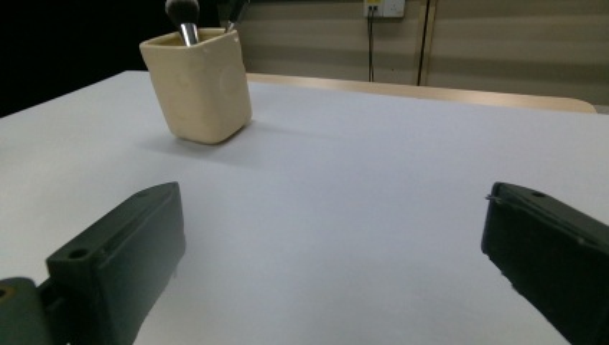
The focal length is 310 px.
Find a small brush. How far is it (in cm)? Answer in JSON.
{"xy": [188, 19], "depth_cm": 34.2}
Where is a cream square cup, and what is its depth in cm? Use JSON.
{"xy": [197, 72], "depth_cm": 30.0}
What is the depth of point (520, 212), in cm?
7.5
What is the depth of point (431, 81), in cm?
144.3
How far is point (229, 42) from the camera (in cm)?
32.1
